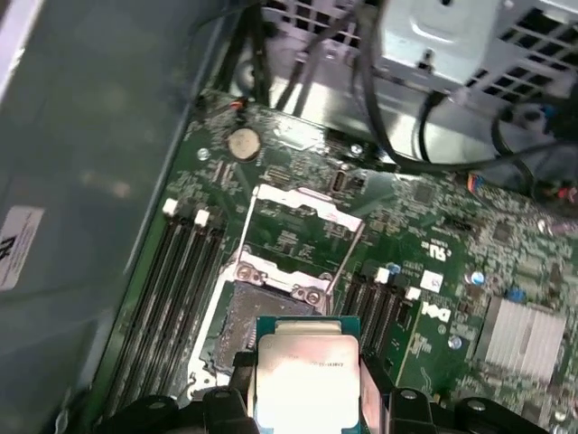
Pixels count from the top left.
Based on this photo, what's the distance between the surface at x=207, y=282 and the chip at pixel x=306, y=371? Tell me briefly.
Around 102 millimeters, point to point.
depth from camera for the surface at x=313, y=133
Tell me briefly.
Around 239 millimeters.
is the cover at pixel x=329, y=210 closer than 100 millimeters to the camera
No
So how far is the socket at pixel x=244, y=316 from the cover at pixel x=329, y=210? Tell me briefly.
Straight line: 87 millimeters.
With the chip at pixel x=306, y=371 as zero, what's the depth of the socket at pixel x=244, y=316? Tell me briefly.
About 78 millimeters.
